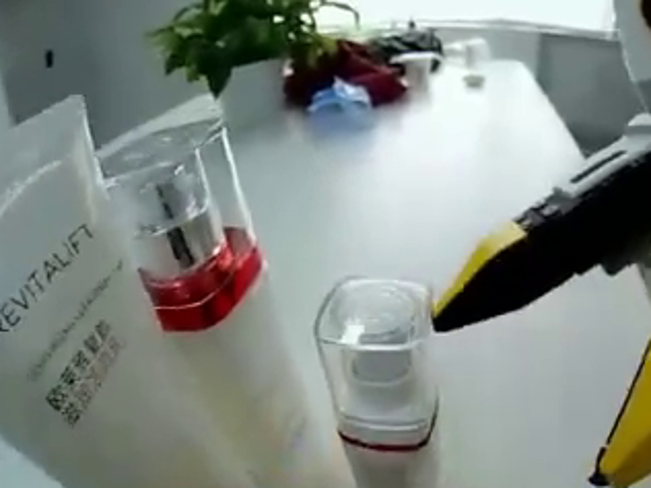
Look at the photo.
Question: Is the surface at <417, 46> nearer the camera than the surface at <641, 239>, or is it the reverse?
a. the surface at <641, 239>
b. the surface at <417, 46>
Answer: a. the surface at <641, 239>

Question: Is the distance from the camera to the surface at <343, 161> smaller than the distance from the camera to the surface at <359, 81>?
a. Yes
b. No
Answer: a. Yes

Question: Find the distance between the surface at <316, 454> and the surface at <641, 239>.
a. 3.1 inches
b. 1.5 inches
c. 13.4 inches
d. 6.4 inches
Answer: d. 6.4 inches

Question: Range to the surface at <462, 178>?
a. 8.8 inches
b. 40.7 inches
c. 87.7 inches
d. 18.9 inches
Answer: d. 18.9 inches

Question: Find the depth of the surface at <316, 454>.
a. 7.0 inches
b. 14.7 inches
c. 3.4 inches
Answer: a. 7.0 inches

Question: Depth of the surface at <456, 400> from the viewer?
a. 5.8 inches
b. 8.6 inches
Answer: b. 8.6 inches

Question: Tell me the distance between the surface at <462, 178> and the surface at <456, 400>.
a. 6.2 inches
b. 12.6 inches
Answer: b. 12.6 inches

